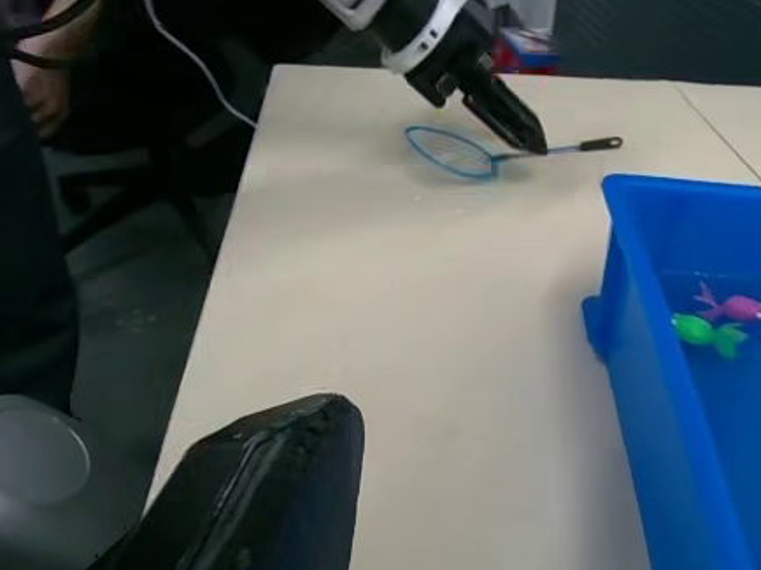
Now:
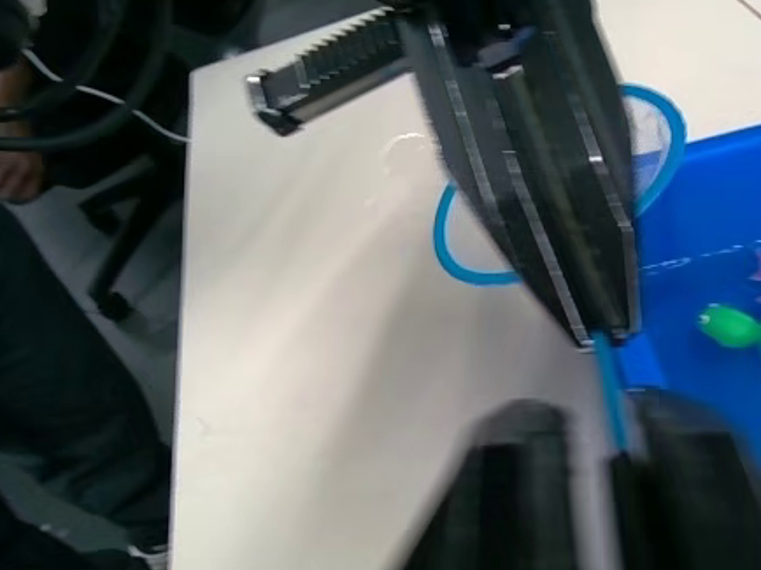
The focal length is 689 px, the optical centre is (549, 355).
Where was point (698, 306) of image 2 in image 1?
[675, 311]
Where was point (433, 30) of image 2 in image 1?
moved
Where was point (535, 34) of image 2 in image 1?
moved
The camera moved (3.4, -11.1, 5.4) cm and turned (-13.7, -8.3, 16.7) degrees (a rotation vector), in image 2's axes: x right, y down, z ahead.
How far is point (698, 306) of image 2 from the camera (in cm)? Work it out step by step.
Same point in image 1: (675, 311)
Lens distortion: small
Without the rotation = (675, 311) rotated by (13.7, 8.3, -16.7) degrees = (745, 83)
Parallax in y = 83 - 306 = -223 px
Pixels from centre = 83 - 355 = -272 px
Depth = (focal length * move down - pixels from centre * move ahead) / parallax = (689 * (-11.1) - (-272) * 5.4) / (-223) = (-7647.9 - (-1468.8)) / (-223) = -6179.1 / (-223) = 27.7 cm
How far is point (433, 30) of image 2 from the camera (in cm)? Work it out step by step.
Same point in image 1: it moved, so can't triangulate
Depth by eye ≈ 11.9 cm
